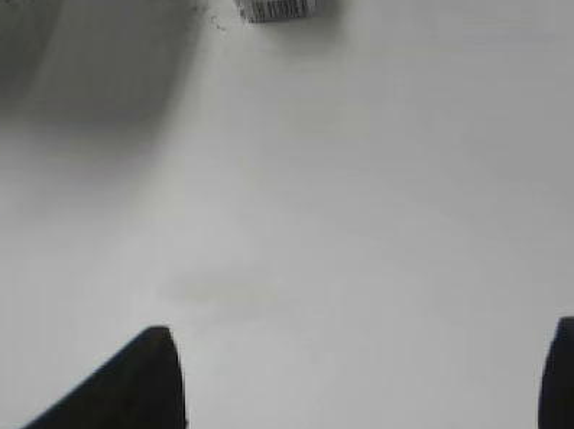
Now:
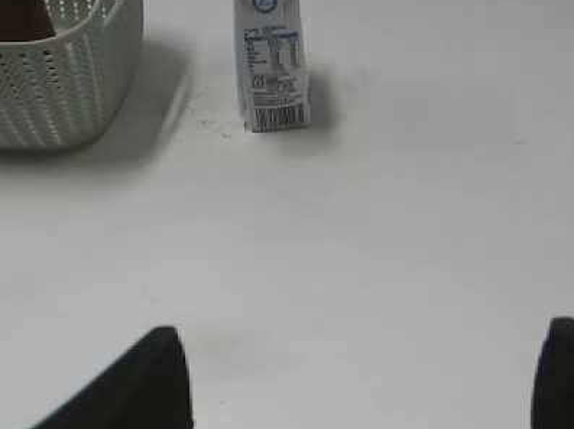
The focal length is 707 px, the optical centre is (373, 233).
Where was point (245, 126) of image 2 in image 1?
[241, 15]
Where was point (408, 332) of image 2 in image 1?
[413, 274]
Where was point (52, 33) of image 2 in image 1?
out of view
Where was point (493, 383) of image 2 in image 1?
[495, 330]
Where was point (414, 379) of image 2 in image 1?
[417, 325]
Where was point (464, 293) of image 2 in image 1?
[473, 230]
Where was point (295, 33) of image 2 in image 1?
out of view
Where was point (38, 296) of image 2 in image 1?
[39, 229]
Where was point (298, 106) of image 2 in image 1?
out of view
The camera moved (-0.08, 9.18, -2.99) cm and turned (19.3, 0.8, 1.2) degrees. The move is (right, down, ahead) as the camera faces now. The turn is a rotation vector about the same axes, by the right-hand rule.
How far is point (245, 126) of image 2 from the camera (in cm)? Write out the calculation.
Match in image 1: (241, 15)
Lens distortion: small
Without the rotation = (241, 15) rotated by (-19.3, -0.8, -1.2) degrees = (235, 262)
Shift in y = 262 - 126 = 136 px
Pixels from centre = 262 - 233 = 29 px
Depth = (focal length * move down - pixels from centre * move ahead) / shift = (707 * 9.18 - 29 * (-2.99)) / 136 = (6490.26 - (-86.71)) / 136 = 6576.97 / 136 = 48.4 cm
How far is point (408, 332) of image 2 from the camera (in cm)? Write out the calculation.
Match in image 1: (413, 274)
Lens distortion: small
Without the rotation = (413, 274) rotated by (-19.3, -0.8, -1.2) degrees = (409, 527)
Shift in y = 527 - 332 = 195 px
Pixels from centre = 527 - 233 = 294 px
Depth = (focal length * move down - pixels from centre * move ahead) / shift = (707 * 9.18 - 294 * (-2.99)) / 195 = (6490.26 - (-879.06)) / 195 = 7369.32 / 195 = 37.8 cm
